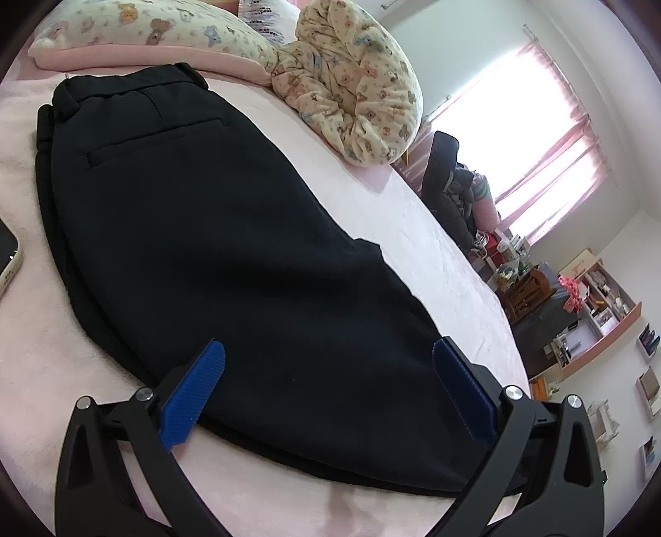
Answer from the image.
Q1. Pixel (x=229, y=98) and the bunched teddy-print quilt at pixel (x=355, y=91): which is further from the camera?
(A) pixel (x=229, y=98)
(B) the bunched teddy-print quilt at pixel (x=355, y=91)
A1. (B) the bunched teddy-print quilt at pixel (x=355, y=91)

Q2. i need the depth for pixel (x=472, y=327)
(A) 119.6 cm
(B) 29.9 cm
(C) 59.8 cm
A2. (C) 59.8 cm

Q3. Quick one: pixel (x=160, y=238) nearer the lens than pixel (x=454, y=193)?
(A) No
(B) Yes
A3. (B) Yes

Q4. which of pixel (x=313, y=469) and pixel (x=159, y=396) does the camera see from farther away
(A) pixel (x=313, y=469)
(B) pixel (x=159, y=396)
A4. (A) pixel (x=313, y=469)

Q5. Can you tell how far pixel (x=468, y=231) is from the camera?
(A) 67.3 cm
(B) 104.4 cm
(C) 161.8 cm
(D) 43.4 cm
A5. (C) 161.8 cm

